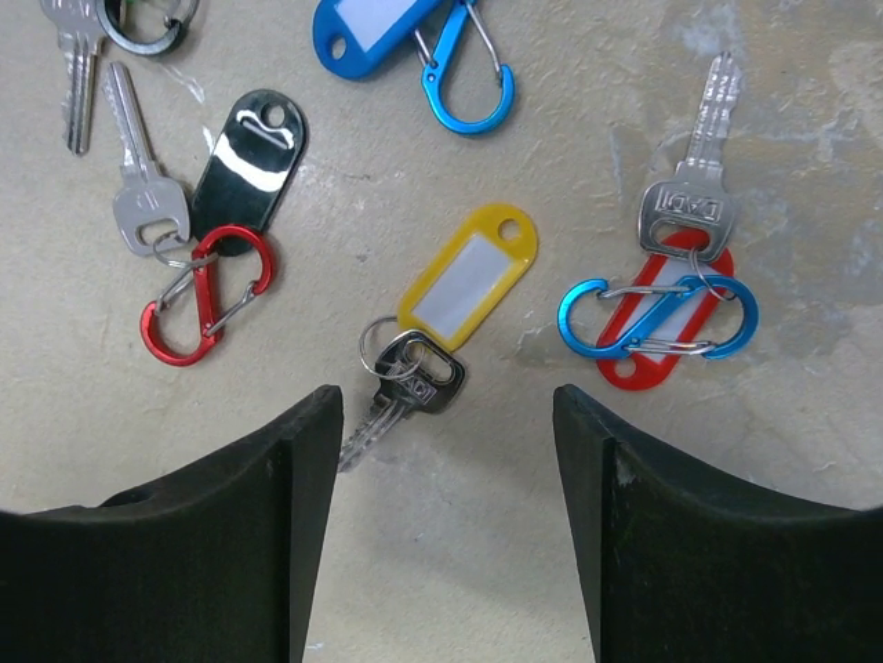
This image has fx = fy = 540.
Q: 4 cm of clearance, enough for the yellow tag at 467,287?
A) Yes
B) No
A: A
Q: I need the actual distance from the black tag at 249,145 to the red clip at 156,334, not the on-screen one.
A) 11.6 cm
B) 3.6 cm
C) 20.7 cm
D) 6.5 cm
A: D
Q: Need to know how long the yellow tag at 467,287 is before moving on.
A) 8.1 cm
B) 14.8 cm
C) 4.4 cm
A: C
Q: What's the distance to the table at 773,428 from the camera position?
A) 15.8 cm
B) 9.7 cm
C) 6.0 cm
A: A
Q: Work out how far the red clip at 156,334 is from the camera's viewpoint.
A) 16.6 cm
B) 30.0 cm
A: A
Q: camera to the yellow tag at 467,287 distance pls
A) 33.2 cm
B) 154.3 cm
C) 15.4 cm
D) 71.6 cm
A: C
